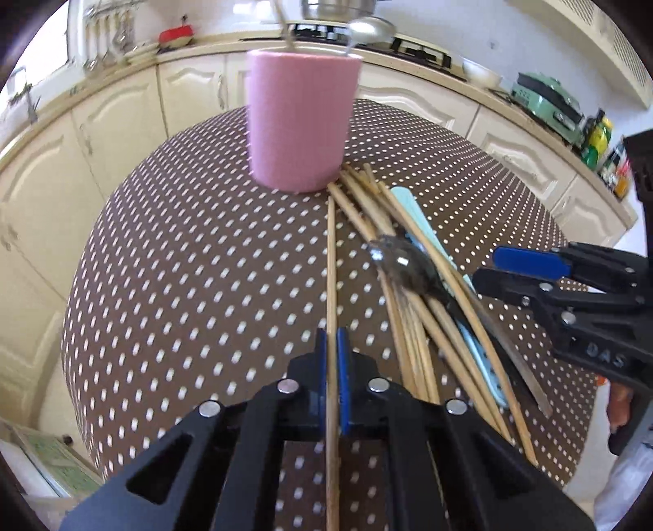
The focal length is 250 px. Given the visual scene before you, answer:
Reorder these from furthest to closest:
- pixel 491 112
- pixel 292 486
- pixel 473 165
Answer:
1. pixel 491 112
2. pixel 473 165
3. pixel 292 486

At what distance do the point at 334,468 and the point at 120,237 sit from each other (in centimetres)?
20.5

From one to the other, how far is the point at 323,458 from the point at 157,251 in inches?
6.18

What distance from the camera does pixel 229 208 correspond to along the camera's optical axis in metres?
0.169

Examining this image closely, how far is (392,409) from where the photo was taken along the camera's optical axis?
0.065 m

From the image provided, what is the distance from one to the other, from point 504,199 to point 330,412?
0.312 metres

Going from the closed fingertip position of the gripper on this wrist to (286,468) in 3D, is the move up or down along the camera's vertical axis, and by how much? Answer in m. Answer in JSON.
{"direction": "down", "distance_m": 0.055}

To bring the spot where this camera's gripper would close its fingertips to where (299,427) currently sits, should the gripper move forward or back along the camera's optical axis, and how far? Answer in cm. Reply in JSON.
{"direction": "back", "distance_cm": 6.6}

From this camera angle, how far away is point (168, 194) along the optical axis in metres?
0.175

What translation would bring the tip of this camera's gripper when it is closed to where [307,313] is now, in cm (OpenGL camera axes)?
(-1.1, 1.3, -0.1)

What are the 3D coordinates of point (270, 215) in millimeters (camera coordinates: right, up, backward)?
(-41, 41, -170)

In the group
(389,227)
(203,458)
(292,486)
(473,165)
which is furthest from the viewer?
(473,165)

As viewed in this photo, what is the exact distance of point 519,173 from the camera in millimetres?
577

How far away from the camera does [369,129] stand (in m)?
0.289

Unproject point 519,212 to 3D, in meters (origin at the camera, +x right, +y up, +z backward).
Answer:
(0.244, 0.078, -0.247)

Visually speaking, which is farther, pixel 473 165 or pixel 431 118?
pixel 431 118

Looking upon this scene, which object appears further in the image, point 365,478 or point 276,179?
point 276,179

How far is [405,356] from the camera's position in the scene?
12.4cm

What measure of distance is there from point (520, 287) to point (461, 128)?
690 mm

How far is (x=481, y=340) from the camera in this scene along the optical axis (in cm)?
12.0

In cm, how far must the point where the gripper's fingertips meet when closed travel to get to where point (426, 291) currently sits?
6.2

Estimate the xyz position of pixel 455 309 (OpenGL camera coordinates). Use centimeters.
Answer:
(7.4, -2.1, -13.3)

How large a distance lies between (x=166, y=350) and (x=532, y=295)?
183 millimetres

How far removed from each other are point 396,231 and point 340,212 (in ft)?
0.144

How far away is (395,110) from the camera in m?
0.367

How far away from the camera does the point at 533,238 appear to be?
22.2 centimetres

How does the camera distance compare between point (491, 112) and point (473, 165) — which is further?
point (491, 112)
